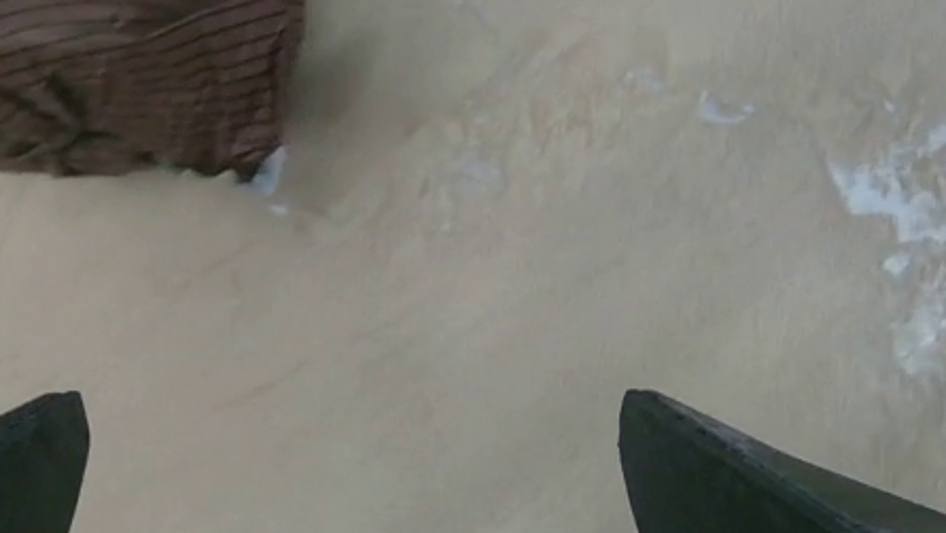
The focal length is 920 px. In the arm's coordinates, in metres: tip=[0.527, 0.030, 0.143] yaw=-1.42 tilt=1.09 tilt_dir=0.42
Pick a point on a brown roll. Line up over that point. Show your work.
Brown roll: at (83, 64)
Where the gripper would land: (553, 424)
Gap right in the picture ≈ -0.088 m
Gap up in the picture ≈ 0.087 m
Picture right, in the arm's axes = (cos(yaw), sin(yaw)) = (cos(-1.42), sin(-1.42)) = (0.150, -0.989)
Picture up, in the arm's axes = (-sin(yaw), cos(yaw)) = (0.989, 0.150)
Move = gap right * picture right + gap up * picture up = -0.088 * (0.150, -0.989) + 0.087 * (0.989, 0.150) = (0.073, 0.100) m
Goal = tip + move = (0.527, 0.030) + (0.073, 0.100) = (0.600, 0.130) m
Length of the move = sqrt(0.073^2 + 0.100^2) = 0.124 m
Already lined up (within 0.02 m)? 0.124 >= 0.02, so no
